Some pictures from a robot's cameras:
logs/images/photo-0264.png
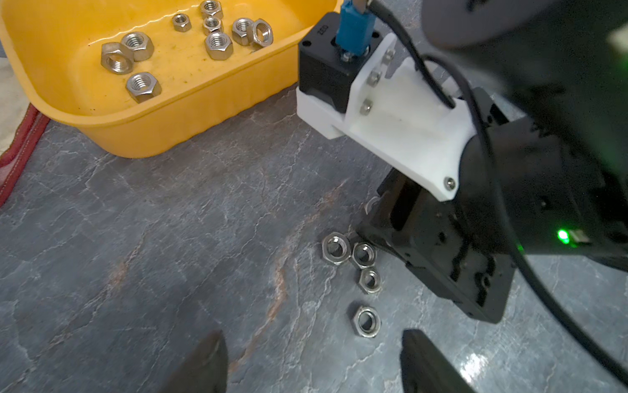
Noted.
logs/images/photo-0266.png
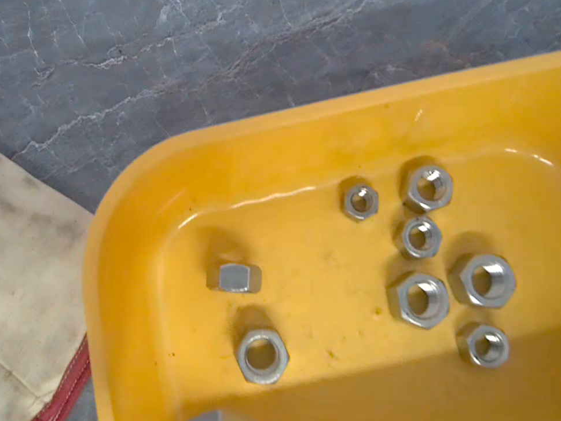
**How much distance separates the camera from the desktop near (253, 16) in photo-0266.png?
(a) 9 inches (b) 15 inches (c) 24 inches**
(a)

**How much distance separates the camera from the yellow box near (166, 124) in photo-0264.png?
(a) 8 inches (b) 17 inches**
(a)

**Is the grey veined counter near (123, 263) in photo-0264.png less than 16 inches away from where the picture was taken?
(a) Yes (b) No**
(a)

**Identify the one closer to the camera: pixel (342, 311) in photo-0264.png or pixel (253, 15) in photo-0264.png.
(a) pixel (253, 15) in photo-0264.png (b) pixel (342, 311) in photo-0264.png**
(b)

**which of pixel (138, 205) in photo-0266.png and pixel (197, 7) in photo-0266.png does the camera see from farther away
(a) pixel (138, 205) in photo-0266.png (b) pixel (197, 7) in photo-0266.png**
(b)

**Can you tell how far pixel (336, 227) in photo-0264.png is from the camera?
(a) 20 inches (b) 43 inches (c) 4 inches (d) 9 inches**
(d)

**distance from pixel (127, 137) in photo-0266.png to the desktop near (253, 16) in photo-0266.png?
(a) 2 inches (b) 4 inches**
(b)

